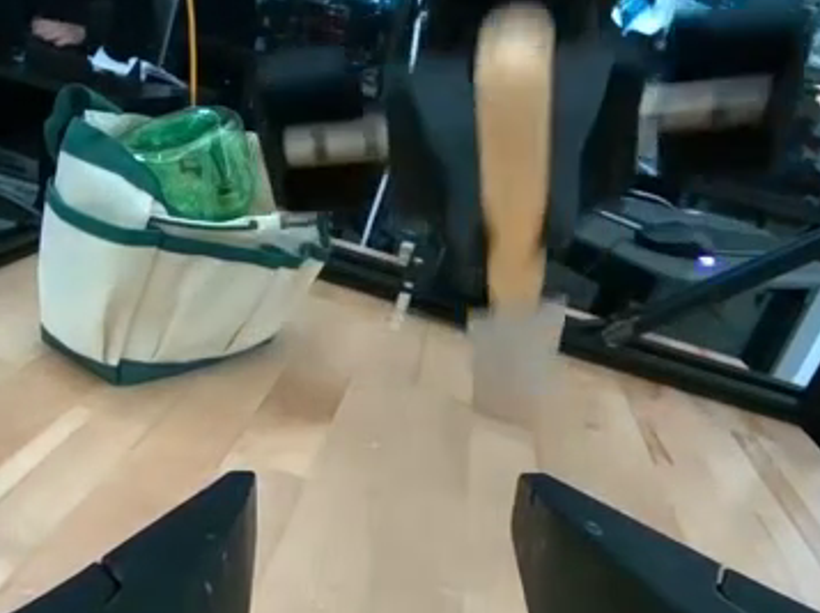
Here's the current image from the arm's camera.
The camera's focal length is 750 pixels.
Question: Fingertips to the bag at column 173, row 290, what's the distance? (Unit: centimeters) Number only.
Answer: 35.8

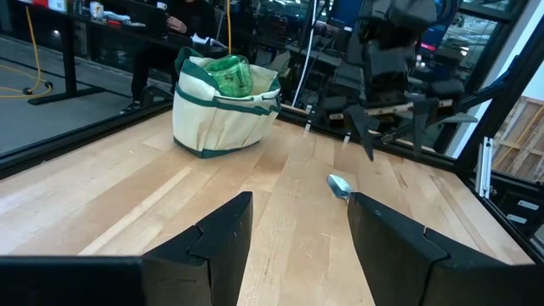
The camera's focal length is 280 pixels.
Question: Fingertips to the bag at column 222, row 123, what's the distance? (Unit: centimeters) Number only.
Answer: 35.8

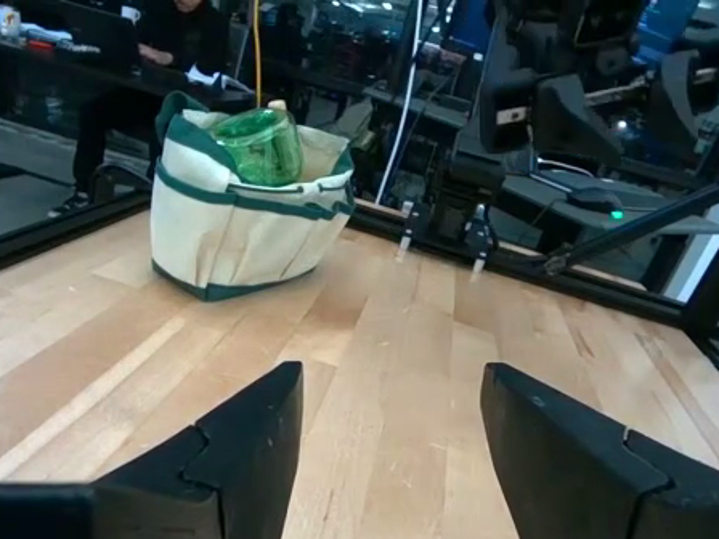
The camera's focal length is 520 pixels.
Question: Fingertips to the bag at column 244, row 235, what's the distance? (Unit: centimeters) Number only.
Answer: 35.8

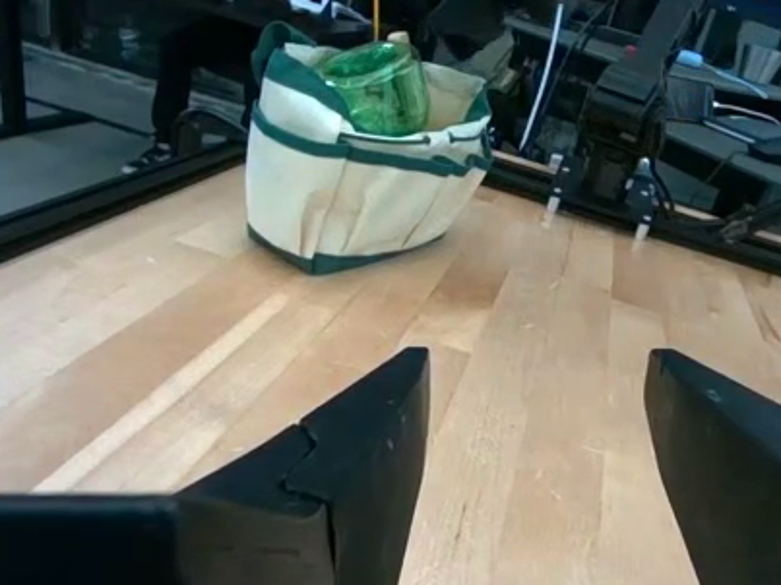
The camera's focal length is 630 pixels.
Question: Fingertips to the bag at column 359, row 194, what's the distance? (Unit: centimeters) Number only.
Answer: 35.8

